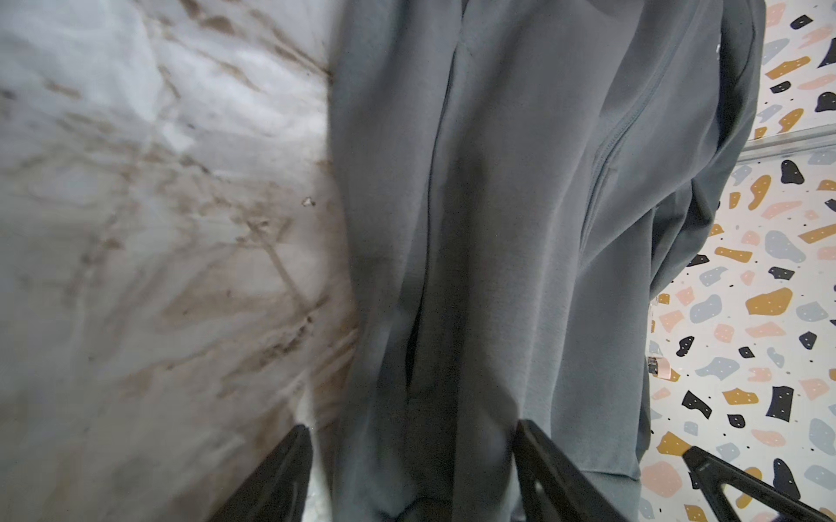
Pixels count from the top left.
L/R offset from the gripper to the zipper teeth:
12 centimeters right
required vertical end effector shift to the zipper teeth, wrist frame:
7 centimeters up
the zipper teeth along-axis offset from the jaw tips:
12 centimeters
